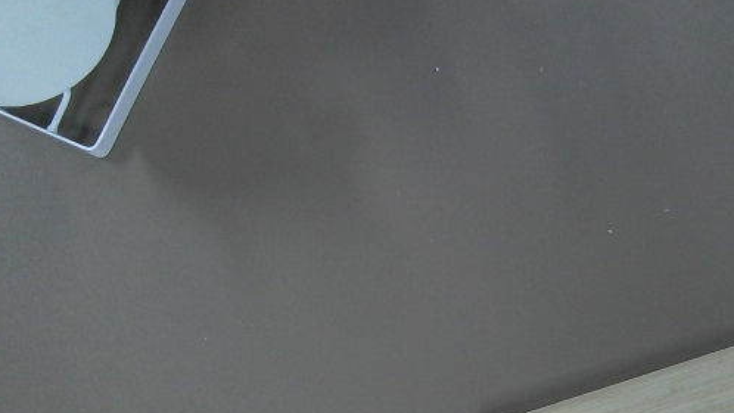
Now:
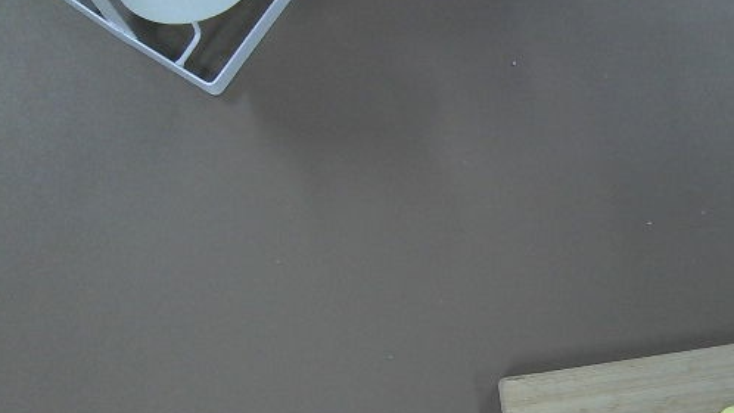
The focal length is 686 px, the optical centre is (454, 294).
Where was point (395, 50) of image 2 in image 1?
[300, 74]
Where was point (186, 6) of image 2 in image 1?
[36, 84]
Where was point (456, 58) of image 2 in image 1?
[370, 72]
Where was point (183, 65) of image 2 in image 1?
[57, 131]
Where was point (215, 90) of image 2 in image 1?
[100, 153]
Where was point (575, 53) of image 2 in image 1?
[504, 48]
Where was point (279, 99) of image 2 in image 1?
[176, 151]
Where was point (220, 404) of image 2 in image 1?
out of view
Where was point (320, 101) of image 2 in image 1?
[224, 146]
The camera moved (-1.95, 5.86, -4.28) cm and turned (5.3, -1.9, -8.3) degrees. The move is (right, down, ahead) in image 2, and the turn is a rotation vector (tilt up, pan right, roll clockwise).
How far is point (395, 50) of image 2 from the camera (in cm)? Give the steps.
In image 1: (300, 74)
Lens distortion: small
With the camera's turn undone = (300, 74) rotated by (-5.3, 1.9, 8.3) degrees = (355, 126)
Parallax in y = 126 - 50 = 76 px
Pixels from centre = 126 - 294 = -168 px
Depth = (focal length * move down - pixels from centre * move ahead) / parallax = (686 * 5.86 - (-168) * (-4.28)) / 76 = (4019.96 - 719.04) / 76 = 3300.92 / 76 = 43.4 cm
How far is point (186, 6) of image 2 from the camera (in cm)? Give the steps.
In image 1: (36, 84)
Lens distortion: small
With the camera's turn undone = (36, 84) rotated by (-5.3, 1.9, 8.3) degrees = (106, 101)
Parallax in y = 101 - 6 = 95 px
Pixels from centre = 101 - 294 = -193 px
Depth = (focal length * move down - pixels from centre * move ahead) / parallax = (686 * 5.86 - (-193) * (-4.28)) / 95 = (4019.96 - 826.04) / 95 = 3193.92 / 95 = 33.6 cm
